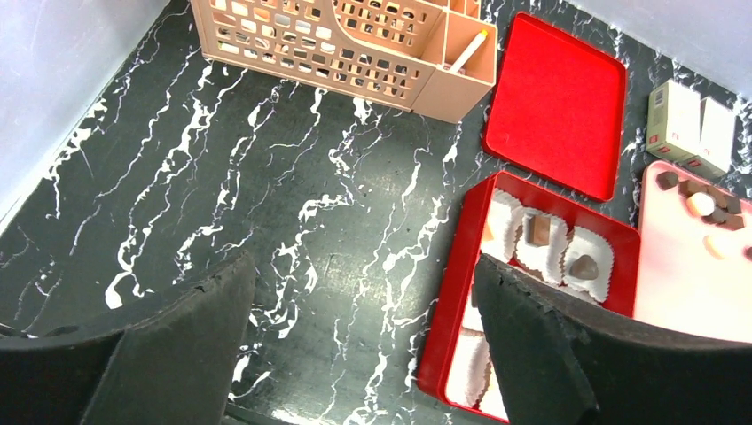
Camera stays still; the dark brown chocolate at (583, 269) moves. Right or left to be horizontally centred?
Left
Should the robot shift its gripper right or left to close the space between the gripper and the red box at (622, 236)?
Right
Will the fingertips go beyond the dark brown chocolate at (583, 269) if the gripper is pushed forward 30 centimeters? True or false?
True
Moving 8.6 centimeters along the pointing direction, do the gripper's fingertips undershoot the red box at (622, 236)? True or false?
True
